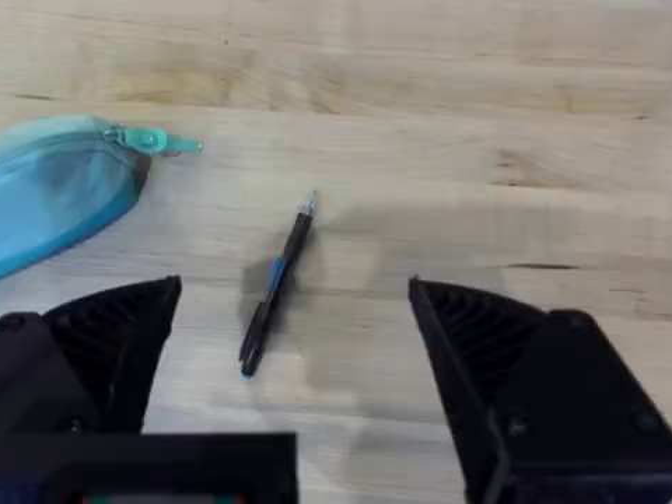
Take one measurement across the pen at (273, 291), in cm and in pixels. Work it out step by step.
Actual size ≈ 14.6 cm
Opposite edges: (242, 375), (312, 192)
Apparent size = sqrt((312 - 242)^2 + (375 - 192)^2) = 196 px
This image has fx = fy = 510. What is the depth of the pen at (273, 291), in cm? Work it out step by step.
Depth = focal length * actual size / apparent size = 510 * 14.6 / 196 = 38.0 cm
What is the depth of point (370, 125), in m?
0.387
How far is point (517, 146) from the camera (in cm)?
38.1
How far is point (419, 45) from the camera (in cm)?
38.6
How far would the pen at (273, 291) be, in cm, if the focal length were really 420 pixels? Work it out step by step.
Depth = focal length * actual size / apparent size = 420 * 14.6 / 196 = 31.3 cm
